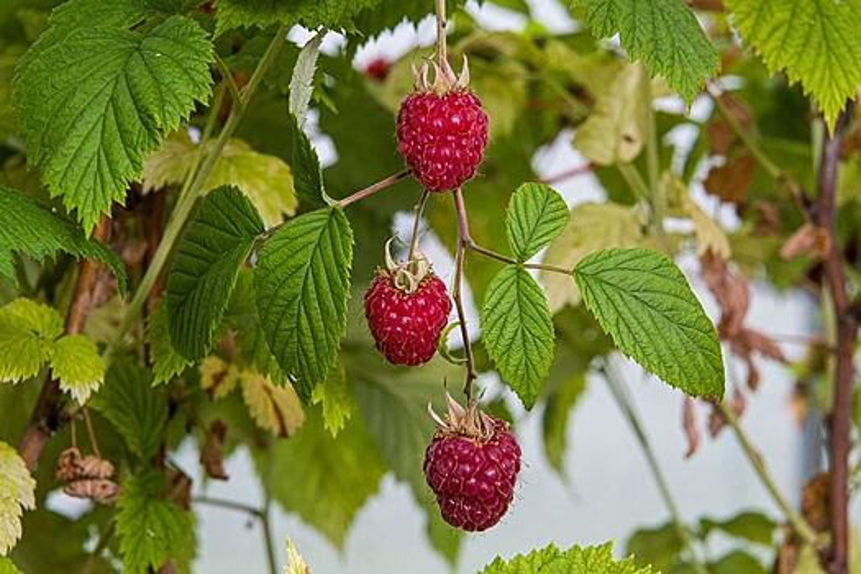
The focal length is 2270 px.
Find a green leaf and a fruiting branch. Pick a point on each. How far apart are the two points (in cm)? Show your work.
Green leaf: at (107, 105), depth ≈ 47.8 cm
Fruiting branch: at (456, 287), depth ≈ 47.4 cm
Offset across the image ≈ 8.3 cm
Depth offset = 47.8 - 47.4 = 0.4 cm
Total distance = sqrt(offset across the image^2 + depth offset^2) = sqrt(8.3^2 + 0.4^2) = 8.3 cm
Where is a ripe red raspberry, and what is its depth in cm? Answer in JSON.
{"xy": [473, 468], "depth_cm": 47.6}
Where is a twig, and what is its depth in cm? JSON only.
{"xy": [195, 191], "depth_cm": 53.1}
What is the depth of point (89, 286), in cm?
57.7
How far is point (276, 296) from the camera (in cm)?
47.5
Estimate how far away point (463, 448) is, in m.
0.482
